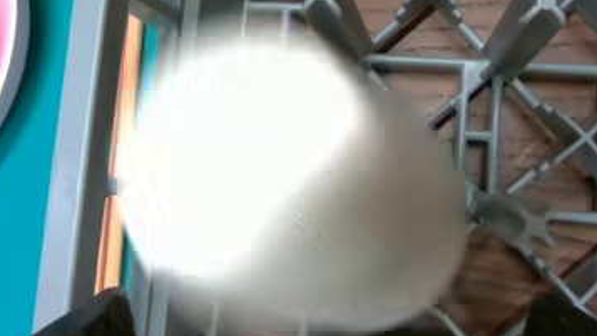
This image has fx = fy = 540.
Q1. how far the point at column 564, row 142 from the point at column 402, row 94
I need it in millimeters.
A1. ~60 mm

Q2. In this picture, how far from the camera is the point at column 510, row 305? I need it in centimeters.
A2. ~19.9 cm

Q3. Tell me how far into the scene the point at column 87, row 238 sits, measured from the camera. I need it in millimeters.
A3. ~136 mm

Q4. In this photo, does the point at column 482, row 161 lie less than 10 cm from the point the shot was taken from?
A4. no

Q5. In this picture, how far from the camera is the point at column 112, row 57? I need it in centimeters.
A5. ~13.8 cm

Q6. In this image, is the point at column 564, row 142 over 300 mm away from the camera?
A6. no

